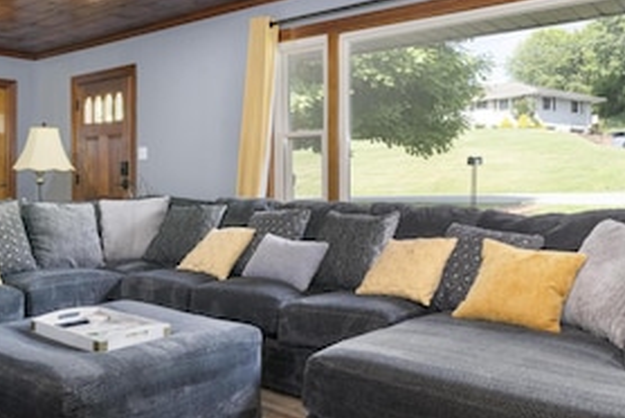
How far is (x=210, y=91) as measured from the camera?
5169mm

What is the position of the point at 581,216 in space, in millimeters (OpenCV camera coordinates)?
(1189, 29, 3035)

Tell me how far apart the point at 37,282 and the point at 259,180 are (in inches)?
68.2

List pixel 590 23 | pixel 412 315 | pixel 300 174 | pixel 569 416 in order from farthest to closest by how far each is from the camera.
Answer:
pixel 300 174 > pixel 590 23 > pixel 412 315 > pixel 569 416

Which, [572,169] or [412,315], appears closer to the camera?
[412,315]

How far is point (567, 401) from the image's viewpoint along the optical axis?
180 cm

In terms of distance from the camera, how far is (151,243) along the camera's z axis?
15.0ft

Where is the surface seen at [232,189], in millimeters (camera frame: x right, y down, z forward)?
(-656, -158, 5115)

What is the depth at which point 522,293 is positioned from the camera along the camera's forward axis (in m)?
2.67

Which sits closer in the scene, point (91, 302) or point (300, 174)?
point (91, 302)

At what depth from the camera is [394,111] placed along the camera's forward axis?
15.6ft

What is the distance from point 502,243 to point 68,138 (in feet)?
15.8

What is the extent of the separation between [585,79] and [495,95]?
0.53 meters

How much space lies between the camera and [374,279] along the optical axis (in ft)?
10.9

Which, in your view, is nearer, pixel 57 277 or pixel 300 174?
pixel 57 277

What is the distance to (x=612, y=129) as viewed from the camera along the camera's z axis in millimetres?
3818

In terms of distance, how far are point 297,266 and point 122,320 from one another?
1.23 meters

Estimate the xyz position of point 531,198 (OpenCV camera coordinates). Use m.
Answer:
(1.33, -0.07, 4.13)

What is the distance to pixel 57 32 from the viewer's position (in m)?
5.72

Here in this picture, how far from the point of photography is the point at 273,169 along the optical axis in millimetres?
4855

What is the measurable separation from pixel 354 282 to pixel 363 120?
5.16 ft

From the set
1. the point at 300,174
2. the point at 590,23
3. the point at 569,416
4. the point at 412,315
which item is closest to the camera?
the point at 569,416

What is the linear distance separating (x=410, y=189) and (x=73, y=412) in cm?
308
